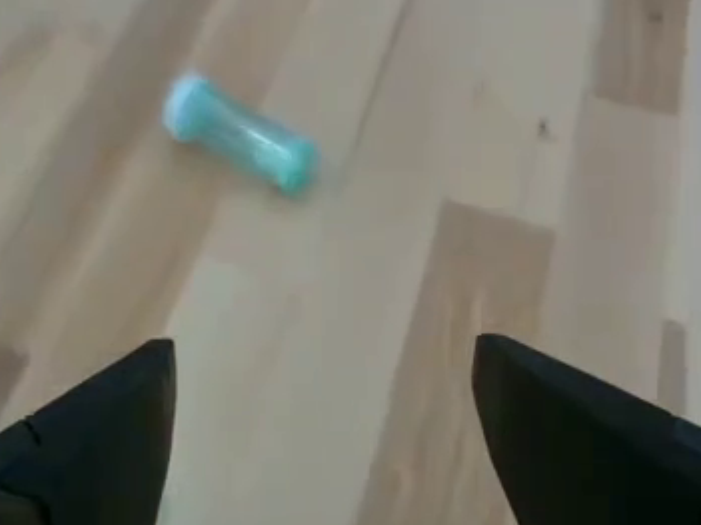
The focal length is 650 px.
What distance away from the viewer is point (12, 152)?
270 mm

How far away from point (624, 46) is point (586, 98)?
3.9 centimetres

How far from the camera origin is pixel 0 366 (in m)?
0.230

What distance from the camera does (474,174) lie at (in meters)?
0.287

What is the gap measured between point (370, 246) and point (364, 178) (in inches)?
1.28

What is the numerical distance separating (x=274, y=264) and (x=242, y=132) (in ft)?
0.186

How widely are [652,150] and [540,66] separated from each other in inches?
2.46

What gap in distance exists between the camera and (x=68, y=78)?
0.290m

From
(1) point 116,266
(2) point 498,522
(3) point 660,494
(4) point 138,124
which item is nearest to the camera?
(3) point 660,494

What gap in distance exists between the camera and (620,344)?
25.9 centimetres

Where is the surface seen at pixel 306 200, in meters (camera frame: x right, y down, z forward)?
(-0.019, -0.026, 0.273)

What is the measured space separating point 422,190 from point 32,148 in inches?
6.79

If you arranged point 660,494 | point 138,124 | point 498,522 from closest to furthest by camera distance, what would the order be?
point 660,494
point 498,522
point 138,124

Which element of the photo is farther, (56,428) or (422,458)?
(422,458)

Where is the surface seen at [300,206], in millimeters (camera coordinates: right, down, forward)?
(-22, -24, 272)

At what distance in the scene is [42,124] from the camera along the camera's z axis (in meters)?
0.278

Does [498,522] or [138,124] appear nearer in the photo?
[498,522]

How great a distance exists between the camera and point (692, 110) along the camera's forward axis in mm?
312

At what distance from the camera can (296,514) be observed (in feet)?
0.722

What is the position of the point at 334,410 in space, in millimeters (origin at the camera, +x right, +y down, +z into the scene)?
(-7, 53, 237)

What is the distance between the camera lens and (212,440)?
227 millimetres

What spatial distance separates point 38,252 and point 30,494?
22.1 cm

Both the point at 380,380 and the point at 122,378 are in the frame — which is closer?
the point at 122,378
